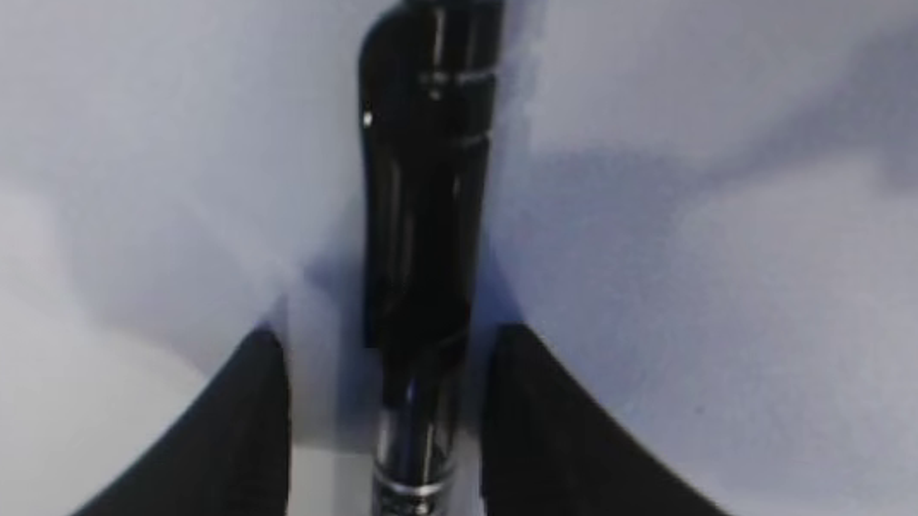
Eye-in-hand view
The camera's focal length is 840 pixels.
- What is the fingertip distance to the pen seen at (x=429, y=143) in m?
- 0.040 m
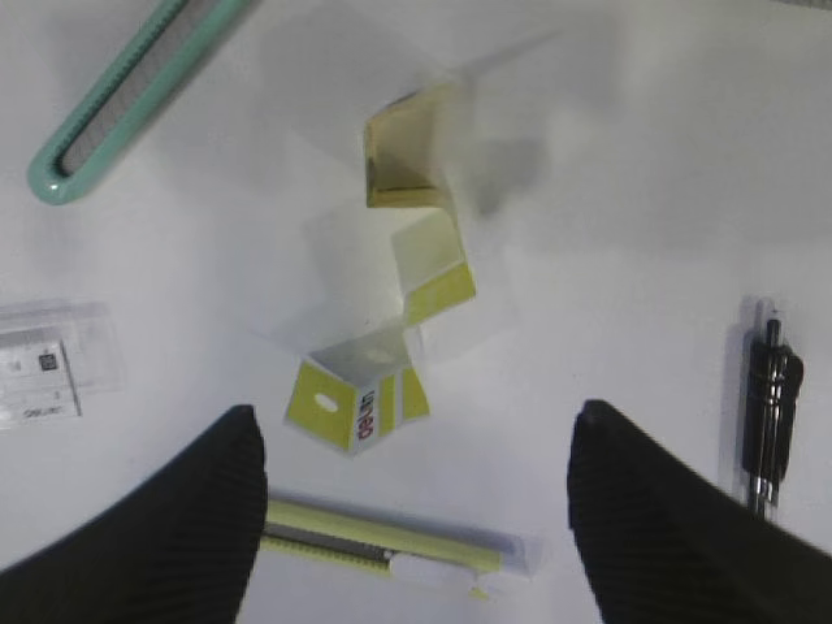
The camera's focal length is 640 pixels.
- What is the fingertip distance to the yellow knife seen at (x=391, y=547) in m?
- 0.110 m
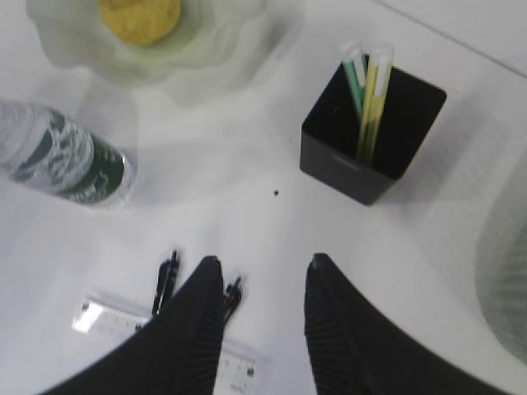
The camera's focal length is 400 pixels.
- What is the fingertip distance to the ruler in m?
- 0.287 m
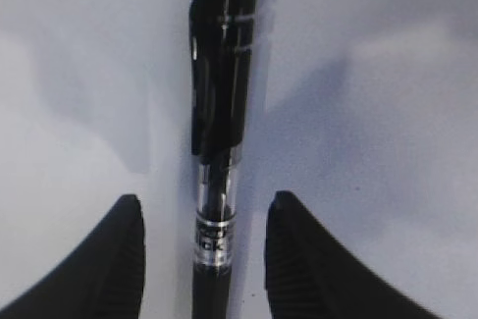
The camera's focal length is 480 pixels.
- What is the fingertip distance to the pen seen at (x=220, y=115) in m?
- 0.024 m
